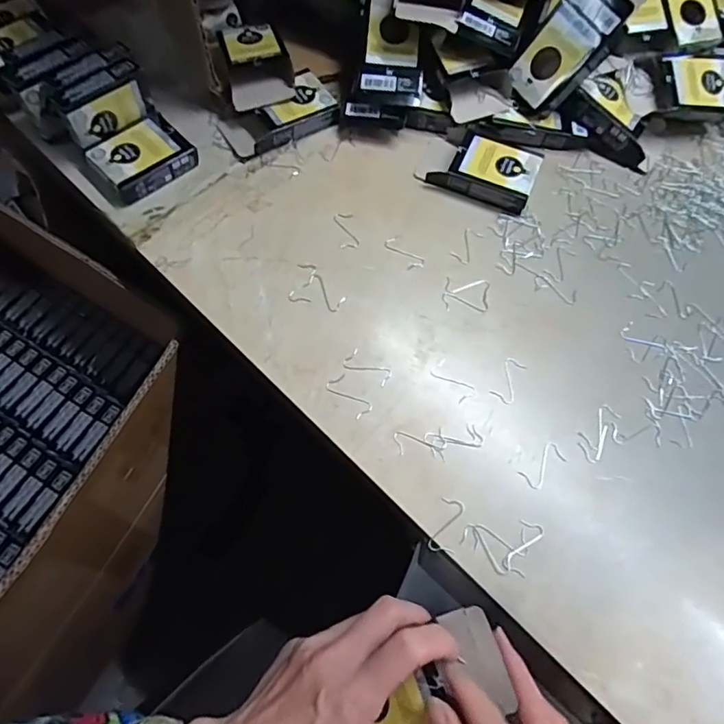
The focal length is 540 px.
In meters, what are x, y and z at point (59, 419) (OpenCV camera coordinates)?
(-0.300, 0.057, 0.532)

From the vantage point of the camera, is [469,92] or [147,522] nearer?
[469,92]

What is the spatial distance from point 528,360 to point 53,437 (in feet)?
1.48

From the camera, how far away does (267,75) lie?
474 millimetres

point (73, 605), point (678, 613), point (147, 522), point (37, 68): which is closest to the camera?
point (678, 613)

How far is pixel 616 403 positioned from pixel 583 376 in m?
0.03

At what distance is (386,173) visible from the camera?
47.5 centimetres

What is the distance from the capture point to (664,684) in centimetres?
31.5

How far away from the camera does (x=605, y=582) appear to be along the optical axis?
1.114ft

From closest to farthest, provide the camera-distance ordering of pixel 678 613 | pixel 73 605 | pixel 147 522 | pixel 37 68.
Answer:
1. pixel 678 613
2. pixel 37 68
3. pixel 73 605
4. pixel 147 522

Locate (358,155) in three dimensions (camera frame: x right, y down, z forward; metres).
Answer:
(-0.003, -0.185, 0.482)

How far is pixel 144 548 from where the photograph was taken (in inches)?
22.44

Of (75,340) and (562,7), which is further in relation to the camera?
(75,340)

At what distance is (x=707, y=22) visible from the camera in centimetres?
50.4

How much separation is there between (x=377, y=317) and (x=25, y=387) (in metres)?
0.38

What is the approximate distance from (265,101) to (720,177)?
414mm

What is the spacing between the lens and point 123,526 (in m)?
0.51

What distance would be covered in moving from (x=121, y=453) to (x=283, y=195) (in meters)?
0.25

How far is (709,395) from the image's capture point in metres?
0.39

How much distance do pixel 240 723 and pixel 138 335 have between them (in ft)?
1.34

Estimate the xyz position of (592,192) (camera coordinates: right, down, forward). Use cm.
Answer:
(20.3, -14.9, 47.3)

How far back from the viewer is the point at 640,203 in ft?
1.54
